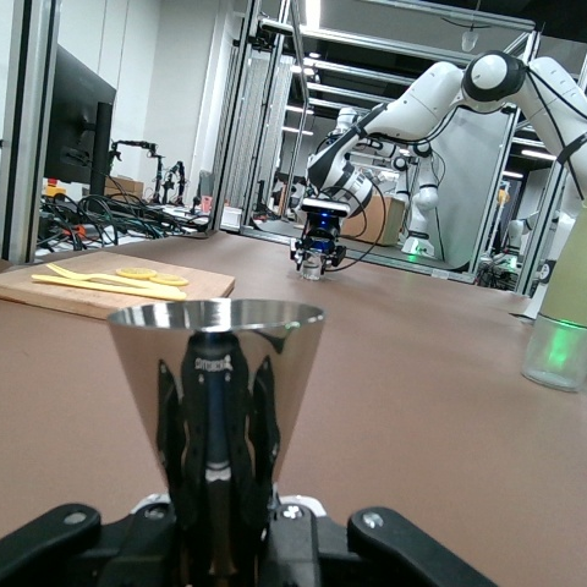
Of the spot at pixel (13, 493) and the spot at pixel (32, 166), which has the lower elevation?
spot at pixel (13, 493)
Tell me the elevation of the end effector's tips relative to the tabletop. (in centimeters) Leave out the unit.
6.1
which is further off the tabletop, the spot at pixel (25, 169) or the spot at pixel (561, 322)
spot at pixel (25, 169)
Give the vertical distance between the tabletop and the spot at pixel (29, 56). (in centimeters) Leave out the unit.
26.8
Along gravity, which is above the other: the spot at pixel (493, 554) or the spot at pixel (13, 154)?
spot at pixel (13, 154)
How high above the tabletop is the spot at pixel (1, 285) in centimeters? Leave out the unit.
1.5
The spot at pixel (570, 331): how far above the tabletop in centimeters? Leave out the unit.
7.3
